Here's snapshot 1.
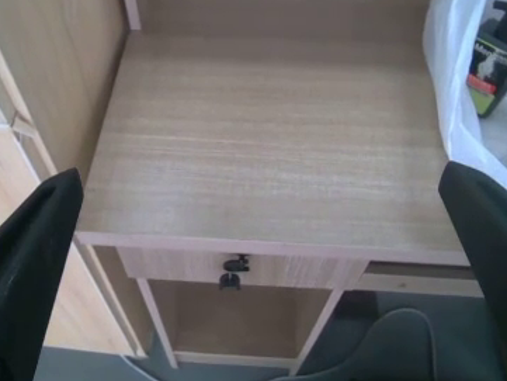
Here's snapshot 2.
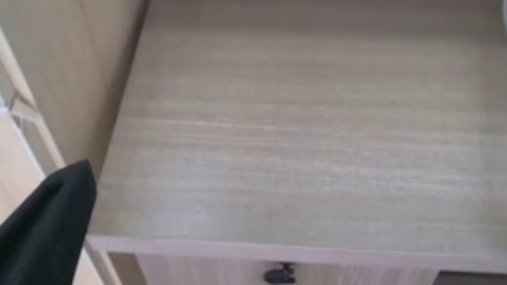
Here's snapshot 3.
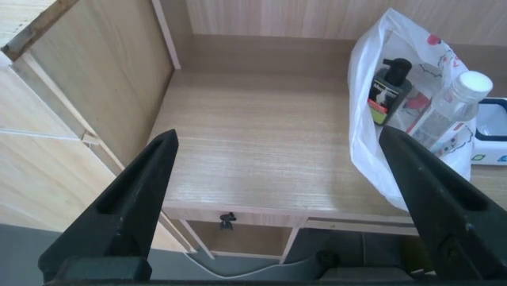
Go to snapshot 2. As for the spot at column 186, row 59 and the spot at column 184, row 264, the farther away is the spot at column 186, row 59.
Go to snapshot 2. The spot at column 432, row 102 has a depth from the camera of 0.58 m.
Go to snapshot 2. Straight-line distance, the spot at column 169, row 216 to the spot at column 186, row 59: 0.20 m.
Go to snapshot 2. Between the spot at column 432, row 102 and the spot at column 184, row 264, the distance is 0.30 m.
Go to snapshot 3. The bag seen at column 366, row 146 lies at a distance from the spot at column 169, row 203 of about 0.33 m.
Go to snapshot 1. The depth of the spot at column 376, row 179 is 0.53 m.
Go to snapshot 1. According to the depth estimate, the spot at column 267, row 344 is 1.01 m from the camera.
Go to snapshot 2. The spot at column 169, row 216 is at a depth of 0.48 m.
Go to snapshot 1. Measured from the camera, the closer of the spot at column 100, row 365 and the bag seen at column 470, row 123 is the bag seen at column 470, row 123.
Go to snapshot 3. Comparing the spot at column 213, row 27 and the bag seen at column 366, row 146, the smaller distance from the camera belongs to the bag seen at column 366, row 146.
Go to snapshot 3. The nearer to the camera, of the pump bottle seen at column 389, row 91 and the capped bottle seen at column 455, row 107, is the capped bottle.
